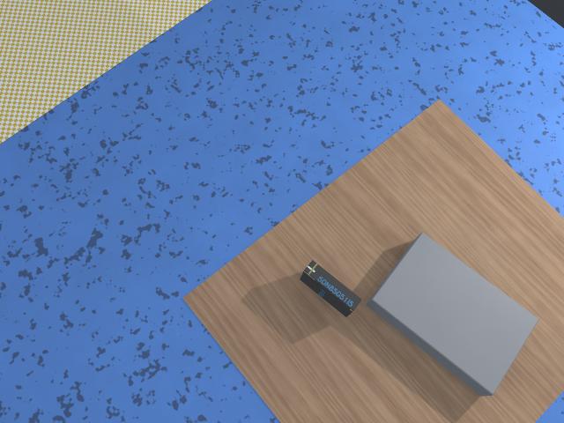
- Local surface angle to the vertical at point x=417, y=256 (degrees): 90
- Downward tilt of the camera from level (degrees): 69
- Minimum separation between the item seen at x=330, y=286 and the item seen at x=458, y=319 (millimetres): 10
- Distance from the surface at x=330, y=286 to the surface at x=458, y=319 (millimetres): 117
